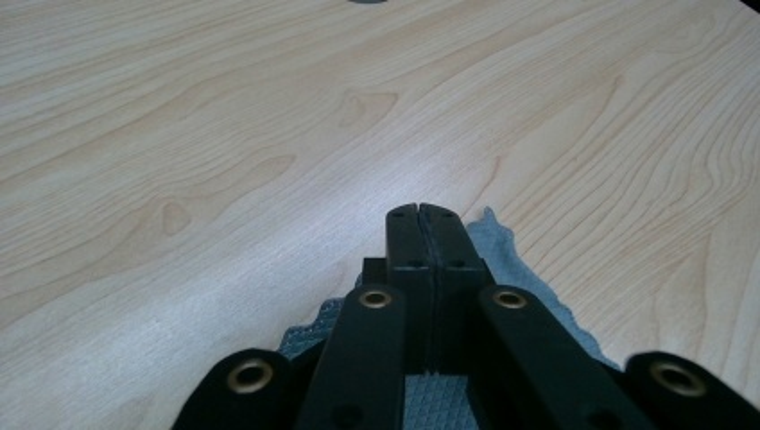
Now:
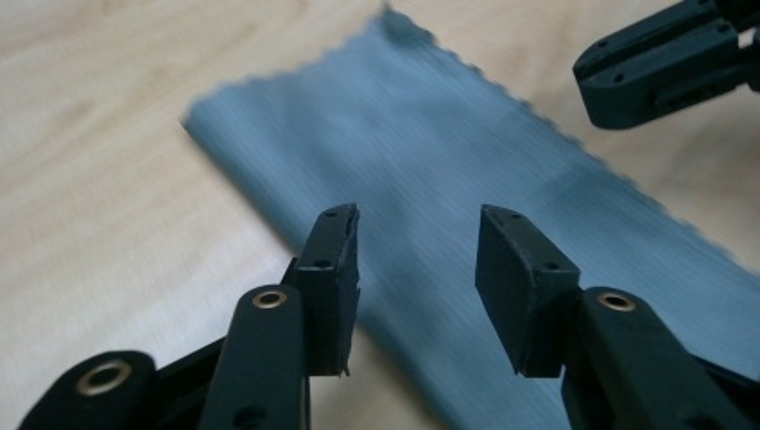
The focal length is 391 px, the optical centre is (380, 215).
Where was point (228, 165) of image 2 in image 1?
out of view
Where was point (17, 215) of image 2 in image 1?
out of view
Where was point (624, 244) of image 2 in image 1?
out of view
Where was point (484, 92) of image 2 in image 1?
hidden
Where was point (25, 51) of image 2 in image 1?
[67, 296]
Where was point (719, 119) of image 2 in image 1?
out of view
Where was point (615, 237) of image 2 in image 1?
out of view
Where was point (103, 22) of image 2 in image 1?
[162, 247]
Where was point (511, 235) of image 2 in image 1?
on the gripper
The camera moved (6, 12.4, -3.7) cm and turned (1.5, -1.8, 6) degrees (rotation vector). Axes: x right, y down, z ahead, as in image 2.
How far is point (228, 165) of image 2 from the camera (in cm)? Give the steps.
Match in image 1: out of view, so can't triangulate
Depth by eye: about 15.9 cm
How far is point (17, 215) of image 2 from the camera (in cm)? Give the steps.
Match in image 1: out of view, so can't triangulate
Depth by eye: about 14.4 cm
